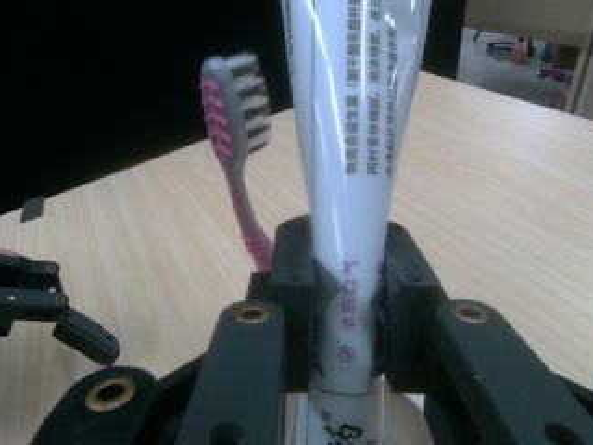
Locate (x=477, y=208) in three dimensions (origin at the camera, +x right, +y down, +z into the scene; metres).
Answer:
(0.148, -0.011, 0.329)

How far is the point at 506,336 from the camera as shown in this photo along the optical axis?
0.211 feet

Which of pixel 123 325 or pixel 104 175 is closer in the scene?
pixel 123 325

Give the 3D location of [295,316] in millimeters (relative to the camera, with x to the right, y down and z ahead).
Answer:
(0, 18, 76)

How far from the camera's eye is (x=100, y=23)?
48.1 cm

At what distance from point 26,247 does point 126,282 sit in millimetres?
137

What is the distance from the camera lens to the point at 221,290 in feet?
0.989

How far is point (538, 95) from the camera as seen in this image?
167.6cm

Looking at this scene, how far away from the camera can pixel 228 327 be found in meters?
0.067

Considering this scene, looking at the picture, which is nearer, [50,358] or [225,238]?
[50,358]

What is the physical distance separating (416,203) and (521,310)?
5.01 inches

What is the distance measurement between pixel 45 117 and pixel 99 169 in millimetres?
91

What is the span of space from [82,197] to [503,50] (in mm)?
2386

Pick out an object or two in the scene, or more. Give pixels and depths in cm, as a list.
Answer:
- tube (353,186): 8.4 cm

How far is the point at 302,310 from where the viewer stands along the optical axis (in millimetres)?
76

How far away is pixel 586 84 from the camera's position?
1404 millimetres

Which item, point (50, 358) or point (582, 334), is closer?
point (582, 334)

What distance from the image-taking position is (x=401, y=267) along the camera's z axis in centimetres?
8.0
